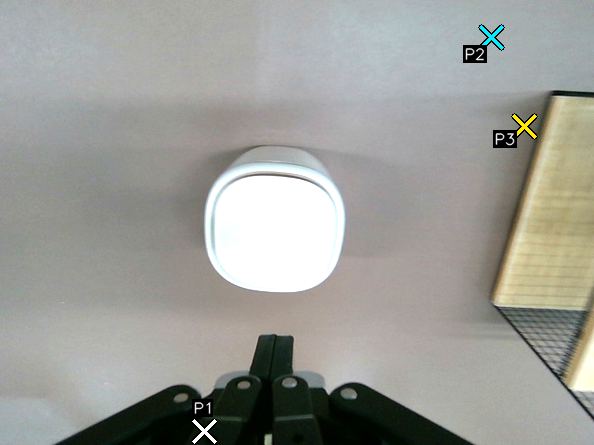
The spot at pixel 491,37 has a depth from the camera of 40.1 centimeters.
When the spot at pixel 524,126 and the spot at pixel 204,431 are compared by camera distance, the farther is the spot at pixel 524,126.
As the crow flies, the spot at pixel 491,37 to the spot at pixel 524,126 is 11.5 centimeters.
